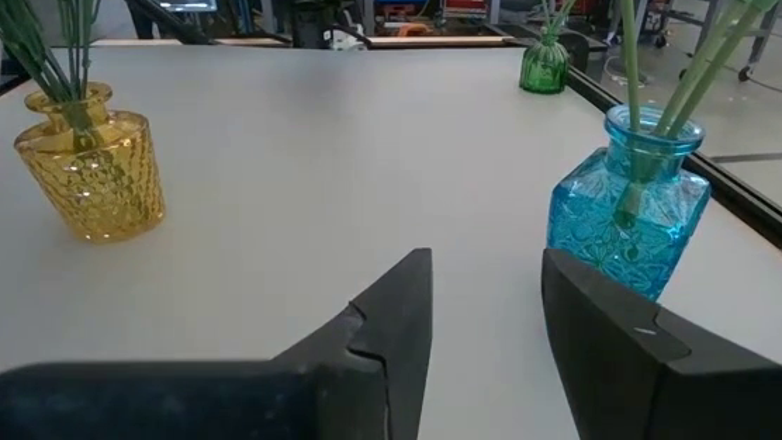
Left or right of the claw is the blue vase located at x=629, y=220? Right
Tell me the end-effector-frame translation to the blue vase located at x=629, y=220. Right 3.0 inches, down 1.3 inches, forward 3.9 inches
